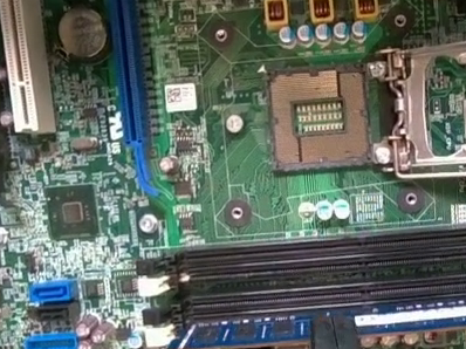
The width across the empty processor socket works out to 0.040 meters.
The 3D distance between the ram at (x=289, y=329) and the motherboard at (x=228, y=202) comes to 0.060 meters.
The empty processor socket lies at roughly 0.196 meters from the camera.
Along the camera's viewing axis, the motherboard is 0.200 meters out.
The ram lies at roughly 0.184 meters from the camera.
